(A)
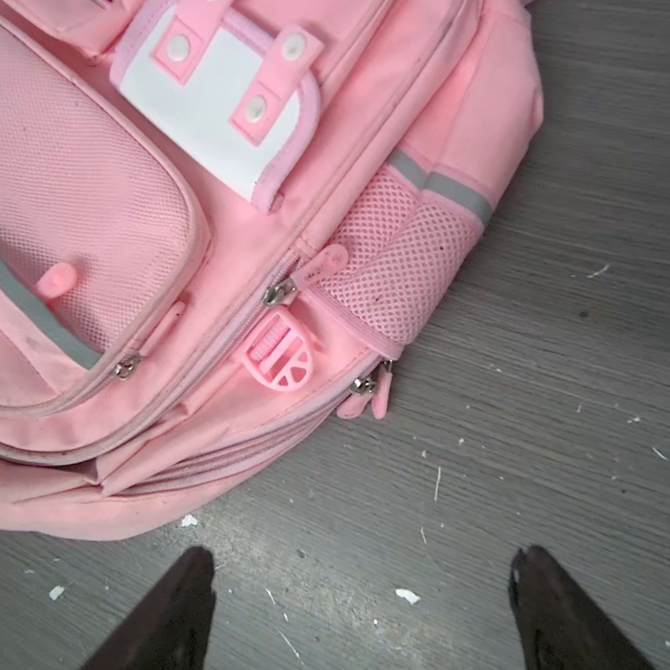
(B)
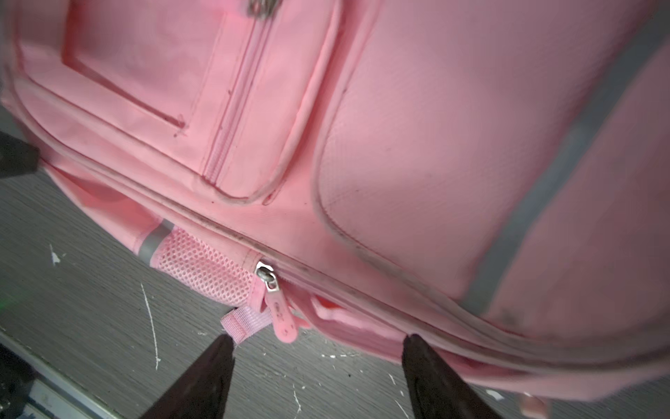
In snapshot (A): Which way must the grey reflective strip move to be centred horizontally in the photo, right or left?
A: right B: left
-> A
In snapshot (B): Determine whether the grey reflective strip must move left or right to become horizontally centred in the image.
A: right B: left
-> B
